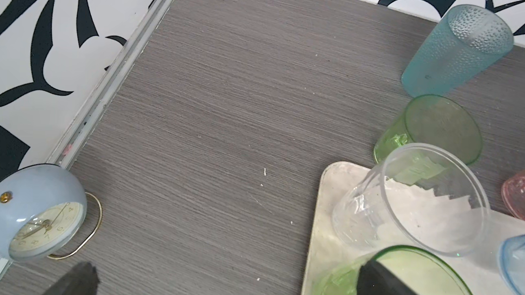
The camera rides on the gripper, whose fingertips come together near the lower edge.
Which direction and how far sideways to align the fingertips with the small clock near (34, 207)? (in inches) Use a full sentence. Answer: The left/right displacement of the small clock near (34, 207) relative to the tool tip is 6.7 inches left.
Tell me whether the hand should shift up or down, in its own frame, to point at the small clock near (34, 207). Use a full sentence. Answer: To aim directly at the small clock near (34, 207), the end effector must shift, in its own frame, down.
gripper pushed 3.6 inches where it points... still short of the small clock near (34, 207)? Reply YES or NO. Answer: YES
